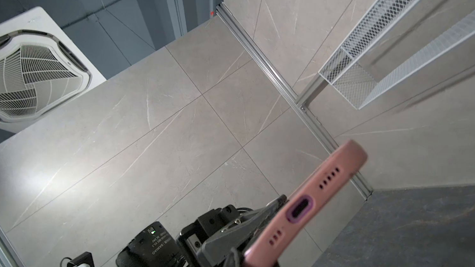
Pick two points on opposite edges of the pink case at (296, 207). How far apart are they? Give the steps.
Real span ≈ 1.1 cm
Edges: (288, 200), (310, 219)
Span in pixels = √((310 − 288)² + (219 − 200)²) = 29 px
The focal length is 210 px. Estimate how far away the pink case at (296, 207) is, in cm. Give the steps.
Depth = focal length × real span / span in pixels = 210 × 1.1 / 29 = 8.0 cm
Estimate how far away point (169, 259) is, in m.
0.246
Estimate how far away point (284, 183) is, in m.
0.812
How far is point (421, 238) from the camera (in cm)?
46.5
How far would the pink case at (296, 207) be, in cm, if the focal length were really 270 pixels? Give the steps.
Depth = focal length × real span / span in pixels = 270 × 1.1 / 29 = 10.2 cm
